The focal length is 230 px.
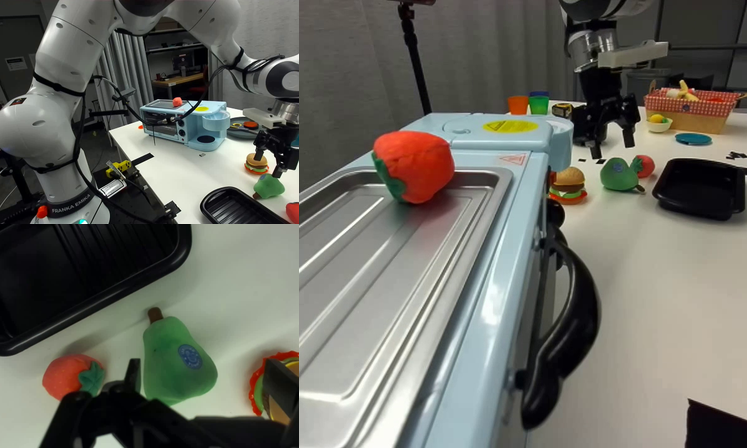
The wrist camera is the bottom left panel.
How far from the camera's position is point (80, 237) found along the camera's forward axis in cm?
24.8

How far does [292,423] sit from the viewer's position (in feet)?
0.268

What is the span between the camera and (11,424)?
0.253 metres

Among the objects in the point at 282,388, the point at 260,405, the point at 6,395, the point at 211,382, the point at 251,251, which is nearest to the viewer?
the point at 282,388

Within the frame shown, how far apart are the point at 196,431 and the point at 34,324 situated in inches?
8.97

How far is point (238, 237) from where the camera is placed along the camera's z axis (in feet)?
0.765

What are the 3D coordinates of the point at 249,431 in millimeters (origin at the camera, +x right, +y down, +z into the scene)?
(39, 37, 87)

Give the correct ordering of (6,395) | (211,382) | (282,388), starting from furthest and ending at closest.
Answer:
(6,395), (211,382), (282,388)

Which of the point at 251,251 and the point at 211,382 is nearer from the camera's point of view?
the point at 211,382

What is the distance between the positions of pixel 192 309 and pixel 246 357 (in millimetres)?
75

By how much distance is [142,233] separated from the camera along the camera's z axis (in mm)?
242

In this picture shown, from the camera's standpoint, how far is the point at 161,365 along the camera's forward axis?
6.68 inches

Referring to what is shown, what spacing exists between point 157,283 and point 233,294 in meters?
0.081

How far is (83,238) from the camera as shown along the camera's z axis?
248mm

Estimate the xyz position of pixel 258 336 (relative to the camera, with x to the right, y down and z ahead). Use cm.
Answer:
(11.3, 0.0, 23.2)

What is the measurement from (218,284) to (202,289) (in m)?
0.018

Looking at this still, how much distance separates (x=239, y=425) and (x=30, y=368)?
0.230 metres

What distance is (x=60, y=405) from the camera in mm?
104

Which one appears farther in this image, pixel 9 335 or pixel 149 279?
pixel 9 335

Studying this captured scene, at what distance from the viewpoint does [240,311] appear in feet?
0.765

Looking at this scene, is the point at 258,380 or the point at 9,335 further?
the point at 9,335

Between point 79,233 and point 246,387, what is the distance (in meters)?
0.241

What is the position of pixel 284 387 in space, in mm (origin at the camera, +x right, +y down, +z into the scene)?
(78, 30, 131)
